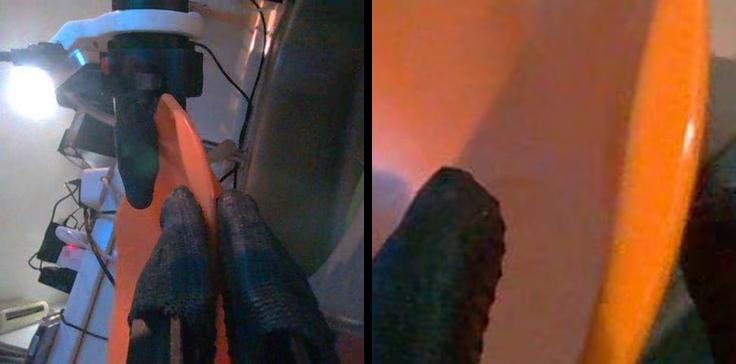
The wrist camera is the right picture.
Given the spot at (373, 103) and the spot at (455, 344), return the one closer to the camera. spot at (455, 344)
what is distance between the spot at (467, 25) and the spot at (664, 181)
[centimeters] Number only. 12.7
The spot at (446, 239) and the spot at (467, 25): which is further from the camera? spot at (467, 25)
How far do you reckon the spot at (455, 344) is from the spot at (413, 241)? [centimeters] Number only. 1.6
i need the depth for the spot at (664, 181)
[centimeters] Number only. 8.4
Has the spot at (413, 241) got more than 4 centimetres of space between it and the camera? Yes.
